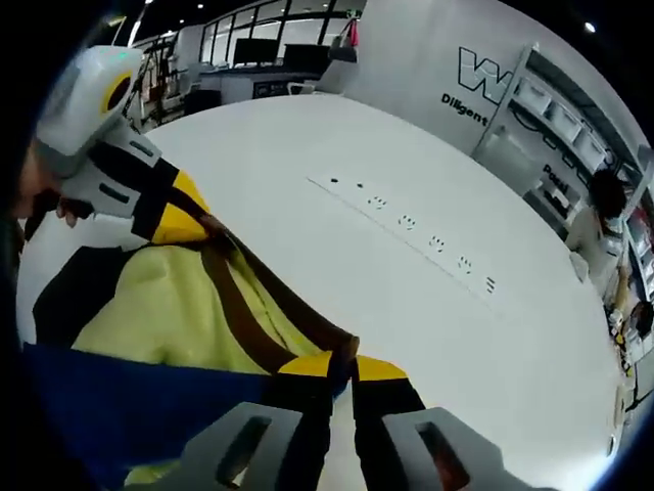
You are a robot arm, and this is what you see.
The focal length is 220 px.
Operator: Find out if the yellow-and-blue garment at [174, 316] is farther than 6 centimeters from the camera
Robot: Yes
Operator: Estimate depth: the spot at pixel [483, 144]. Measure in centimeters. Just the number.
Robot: 120.4
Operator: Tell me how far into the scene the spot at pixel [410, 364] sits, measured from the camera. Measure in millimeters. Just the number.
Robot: 135
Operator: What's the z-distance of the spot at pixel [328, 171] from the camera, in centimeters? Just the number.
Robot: 26.9
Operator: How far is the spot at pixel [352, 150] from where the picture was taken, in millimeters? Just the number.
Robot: 332
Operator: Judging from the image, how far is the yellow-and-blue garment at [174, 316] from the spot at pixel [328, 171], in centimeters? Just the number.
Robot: 24.0
